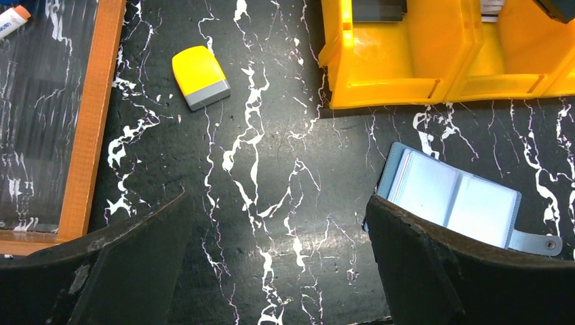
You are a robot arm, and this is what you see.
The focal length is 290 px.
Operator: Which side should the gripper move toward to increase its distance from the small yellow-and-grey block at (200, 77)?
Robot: Right.
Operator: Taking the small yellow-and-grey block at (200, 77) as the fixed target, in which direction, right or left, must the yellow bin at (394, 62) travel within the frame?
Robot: Left.
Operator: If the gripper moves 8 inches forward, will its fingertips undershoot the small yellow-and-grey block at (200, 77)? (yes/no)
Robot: No.
